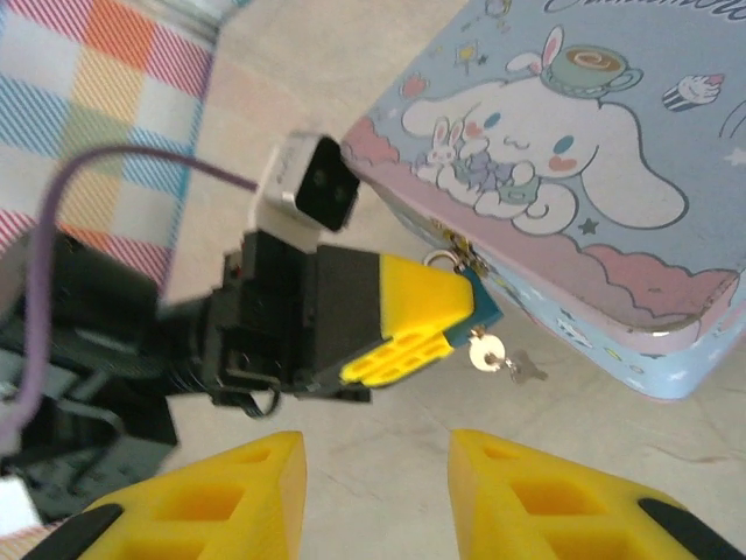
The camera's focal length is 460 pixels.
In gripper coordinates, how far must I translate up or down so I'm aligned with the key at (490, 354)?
31 millimeters down
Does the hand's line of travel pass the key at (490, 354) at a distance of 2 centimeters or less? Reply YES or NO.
NO
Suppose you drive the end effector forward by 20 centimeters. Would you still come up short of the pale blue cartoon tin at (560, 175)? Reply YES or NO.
NO
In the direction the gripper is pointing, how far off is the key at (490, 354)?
79 millimeters
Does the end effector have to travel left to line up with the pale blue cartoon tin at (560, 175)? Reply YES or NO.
NO
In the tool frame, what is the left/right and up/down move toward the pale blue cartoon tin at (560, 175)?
63 millimeters right; 36 millimeters up
